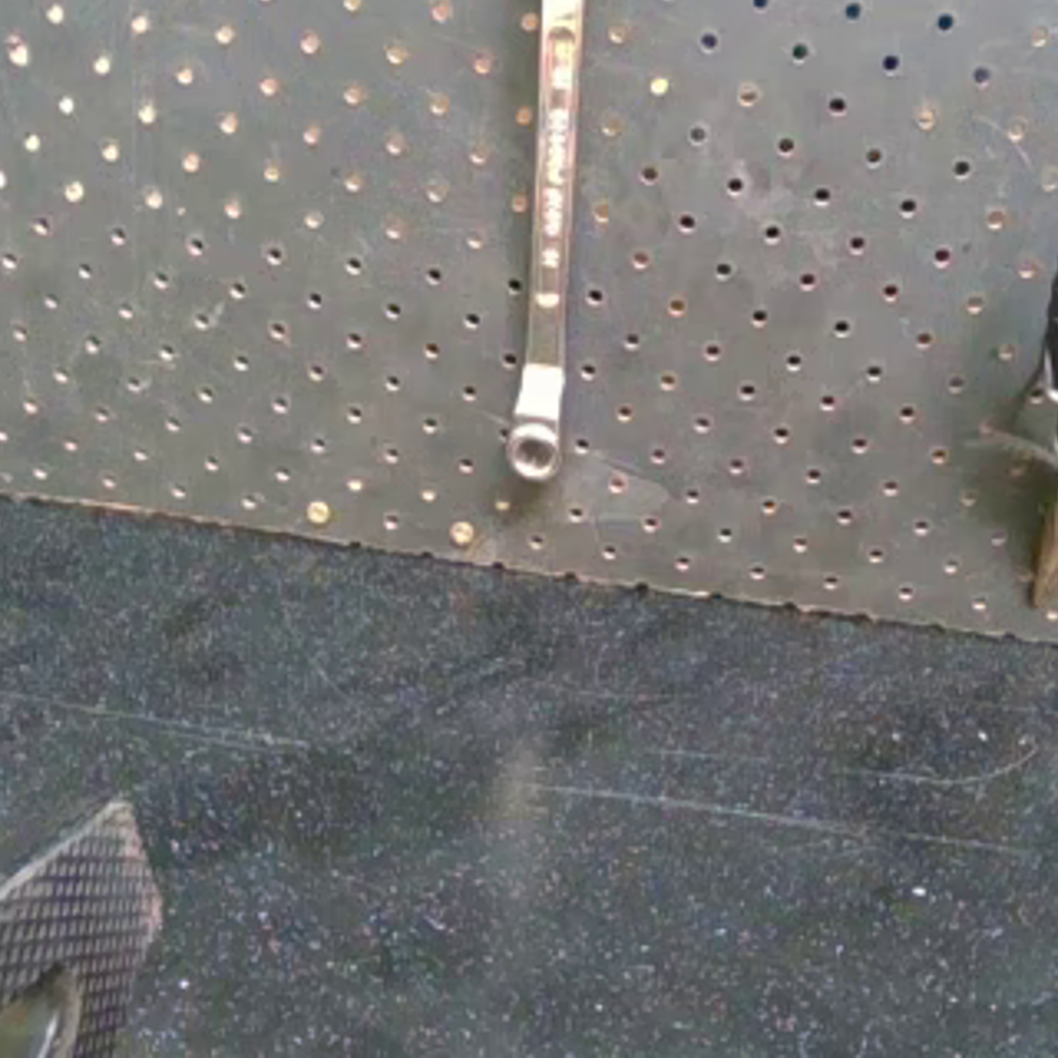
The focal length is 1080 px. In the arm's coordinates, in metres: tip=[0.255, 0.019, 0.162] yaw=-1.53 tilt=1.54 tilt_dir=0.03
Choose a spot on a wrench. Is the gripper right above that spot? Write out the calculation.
Wrench: pixel (553, 166)
Spot straight below the gripper: below the image
Gap right in the image ~ -0.040 m
Gap up in the image ~ 0.248 m
Image right, in the arm's axes = (cos(yaw), sin(yaw)) = (cos(-1.53), sin(-1.53)) = (0.041, -0.999)
Image up, in the arm's axes = (-sin(yaw), cos(yaw)) = (0.999, 0.041)
Move = gap right * image right + gap up * image up = -0.040 * (0.041, -0.999) + 0.248 * (0.999, 0.041) = (0.246, 0.050) m
New position = tip + move = (0.255, 0.019) + (0.246, 0.050) = (0.501, 0.069) m
Length of the move = sqrt(0.246**2 + 0.050**2) = 0.251 m
Lined up (within 0.02 m)? 0.251 >= 0.02, so no
